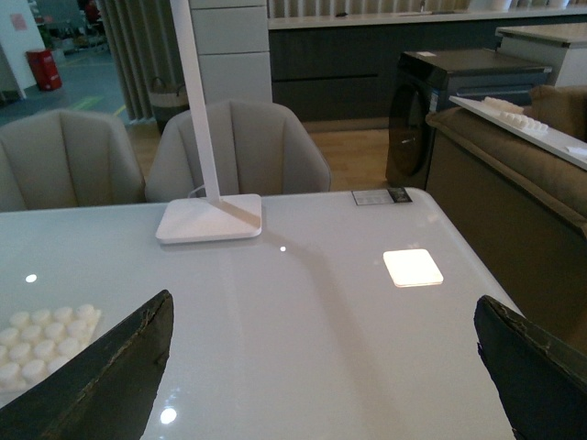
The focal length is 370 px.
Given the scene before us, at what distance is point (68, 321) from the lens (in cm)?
53.1

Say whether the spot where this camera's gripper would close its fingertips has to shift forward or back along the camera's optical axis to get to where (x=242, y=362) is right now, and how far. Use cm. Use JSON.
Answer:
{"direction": "forward", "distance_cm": 40.5}

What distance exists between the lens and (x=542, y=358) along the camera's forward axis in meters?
0.07

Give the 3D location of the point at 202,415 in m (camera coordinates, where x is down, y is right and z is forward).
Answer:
(0.233, -0.111, 0.442)

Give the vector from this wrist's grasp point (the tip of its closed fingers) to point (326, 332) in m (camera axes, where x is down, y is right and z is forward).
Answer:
(0.139, 0.041, 0.447)

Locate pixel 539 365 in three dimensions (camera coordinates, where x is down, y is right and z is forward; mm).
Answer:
(30, 52, 76)

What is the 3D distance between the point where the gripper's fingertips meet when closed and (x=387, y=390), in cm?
42.3

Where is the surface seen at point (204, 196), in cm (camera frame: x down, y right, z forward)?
(-7.0, -22.7, 92.7)

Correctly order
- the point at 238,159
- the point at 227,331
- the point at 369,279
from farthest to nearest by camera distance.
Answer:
the point at 238,159, the point at 369,279, the point at 227,331

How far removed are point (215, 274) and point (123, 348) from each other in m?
0.61

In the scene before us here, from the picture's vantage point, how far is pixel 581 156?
42.87 inches

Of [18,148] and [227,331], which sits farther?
[18,148]

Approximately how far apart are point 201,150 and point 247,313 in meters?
0.37

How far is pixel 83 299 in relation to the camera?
604mm

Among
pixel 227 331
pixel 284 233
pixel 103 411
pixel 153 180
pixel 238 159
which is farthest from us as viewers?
pixel 238 159

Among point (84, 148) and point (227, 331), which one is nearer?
point (227, 331)

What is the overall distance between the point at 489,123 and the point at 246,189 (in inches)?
41.54

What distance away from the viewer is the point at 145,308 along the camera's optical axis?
8.8 centimetres

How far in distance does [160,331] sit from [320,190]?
0.95 meters

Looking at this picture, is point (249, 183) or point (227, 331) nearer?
point (227, 331)

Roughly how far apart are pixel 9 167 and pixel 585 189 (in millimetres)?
1579

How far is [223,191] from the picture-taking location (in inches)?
43.14

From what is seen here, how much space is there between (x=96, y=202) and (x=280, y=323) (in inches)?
30.05

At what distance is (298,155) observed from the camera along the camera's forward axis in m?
1.04

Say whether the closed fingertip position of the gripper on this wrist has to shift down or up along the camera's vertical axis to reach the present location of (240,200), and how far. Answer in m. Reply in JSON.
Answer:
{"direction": "up", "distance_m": 0.079}

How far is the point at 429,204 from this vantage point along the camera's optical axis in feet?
2.83

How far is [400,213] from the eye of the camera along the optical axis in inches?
32.79
